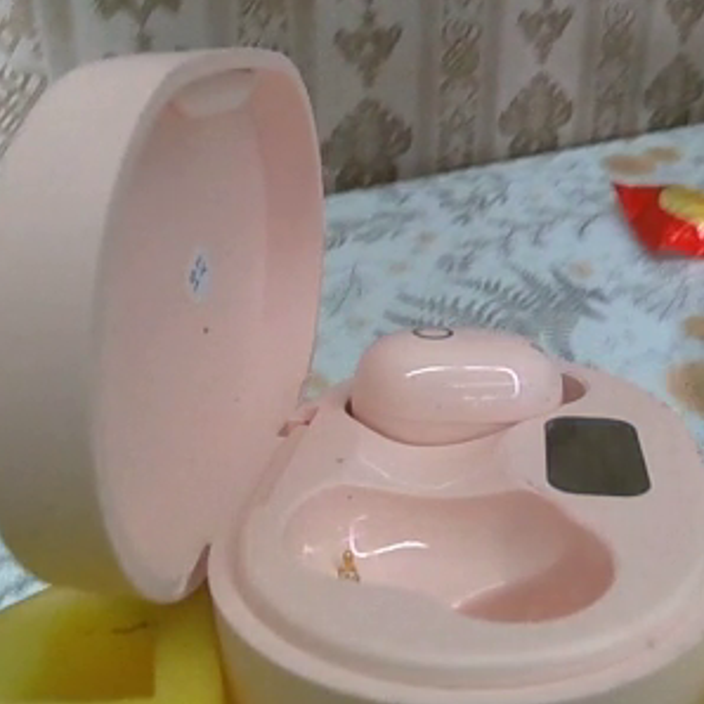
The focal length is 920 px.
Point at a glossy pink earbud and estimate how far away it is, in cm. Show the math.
Location: (428, 386)
Endpoints: (353, 386), (561, 386)
Size in the image = 561 - 353 = 208 px
Actual size ≈ 2.0 cm
Depth = focal length × actual size / size in the image = 920 × 2.0 / 208 = 8.8 cm
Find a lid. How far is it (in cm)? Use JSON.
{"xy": [145, 287], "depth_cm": 6.8}
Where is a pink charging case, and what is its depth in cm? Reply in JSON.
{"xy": [487, 636], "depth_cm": 5.5}
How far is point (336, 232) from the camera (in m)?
0.57
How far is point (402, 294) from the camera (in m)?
0.51
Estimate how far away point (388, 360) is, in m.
0.09
